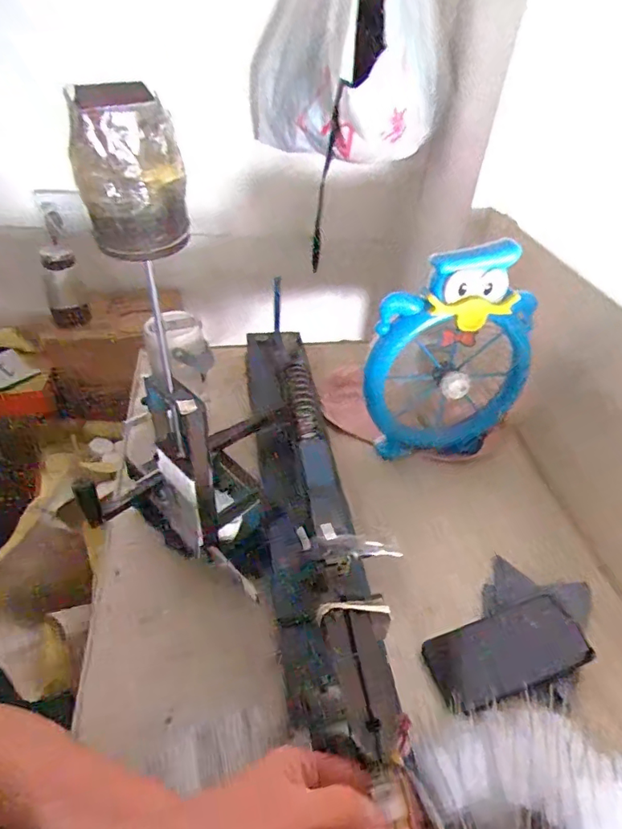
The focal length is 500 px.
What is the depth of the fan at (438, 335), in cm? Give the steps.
Edge pixels: (449, 251), (449, 456)
Physical size across the view ≈ 27.8 cm
Size in pixels = 456 - 251 = 205 px
Depth = focal length * physical size / size in pixels = 500 * 27.8 / 205 = 67.8 cm
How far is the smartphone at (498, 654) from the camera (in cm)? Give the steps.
Edge pixels: (436, 688), (580, 626)
Physical size across the view ≈ 16.4 cm
Size in pixels = sqrt((580 - 436)^2 + (688 - 626)^2) = 157 px
Depth = focal length * physical size / size in pixels = 500 * 16.4 / 157 = 52.2 cm
